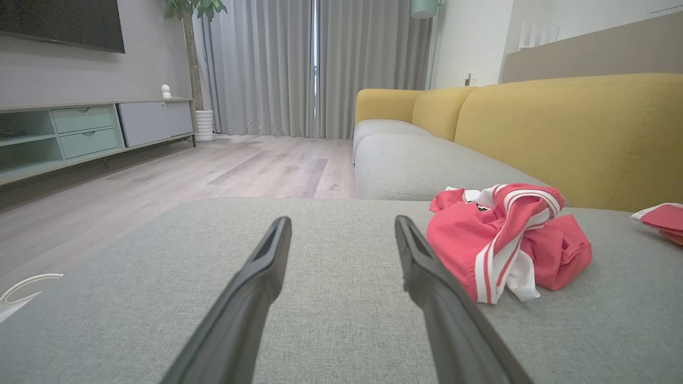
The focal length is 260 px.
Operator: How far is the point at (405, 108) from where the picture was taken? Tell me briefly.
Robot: 9.1 ft from the camera.
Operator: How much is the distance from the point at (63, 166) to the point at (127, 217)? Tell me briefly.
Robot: Best guess: 2.2 ft.
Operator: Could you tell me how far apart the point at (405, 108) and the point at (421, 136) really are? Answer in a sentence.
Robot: It's about 4.5 ft.
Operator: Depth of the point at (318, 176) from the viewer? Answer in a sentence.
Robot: It's about 6.5 ft away.
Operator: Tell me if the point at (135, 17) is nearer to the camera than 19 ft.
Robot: Yes.
